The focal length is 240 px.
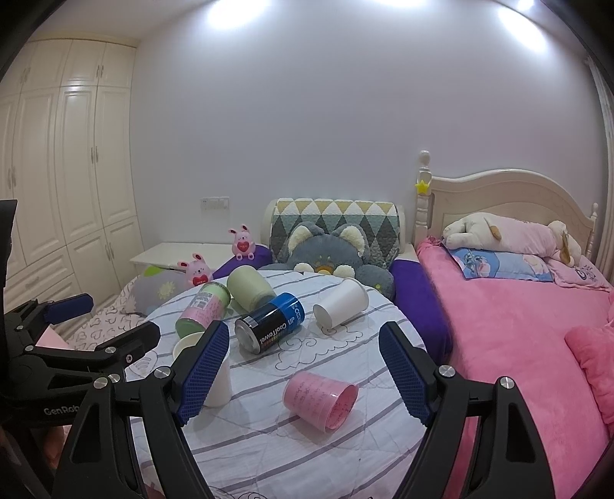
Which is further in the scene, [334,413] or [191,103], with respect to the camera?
[191,103]

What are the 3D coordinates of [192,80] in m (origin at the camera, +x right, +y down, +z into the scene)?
(-0.790, -1.309, 1.175)

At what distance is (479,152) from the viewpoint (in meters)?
0.952

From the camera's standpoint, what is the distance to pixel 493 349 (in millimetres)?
477

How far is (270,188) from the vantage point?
137.7cm

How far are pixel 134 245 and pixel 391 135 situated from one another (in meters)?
2.202

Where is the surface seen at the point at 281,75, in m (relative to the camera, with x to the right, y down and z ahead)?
(-0.124, -1.102, 1.066)

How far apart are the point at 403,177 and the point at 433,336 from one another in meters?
0.895

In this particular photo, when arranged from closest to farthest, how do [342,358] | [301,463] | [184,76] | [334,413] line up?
[301,463] → [334,413] → [342,358] → [184,76]

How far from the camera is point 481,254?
89.0cm

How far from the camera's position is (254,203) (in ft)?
4.744

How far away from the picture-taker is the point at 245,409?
26.5 cm

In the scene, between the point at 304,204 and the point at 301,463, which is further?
the point at 304,204

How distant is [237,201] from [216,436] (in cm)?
143.0

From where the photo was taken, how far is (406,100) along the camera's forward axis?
0.962 meters

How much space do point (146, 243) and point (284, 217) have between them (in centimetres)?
149.4

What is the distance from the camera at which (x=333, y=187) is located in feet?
4.202
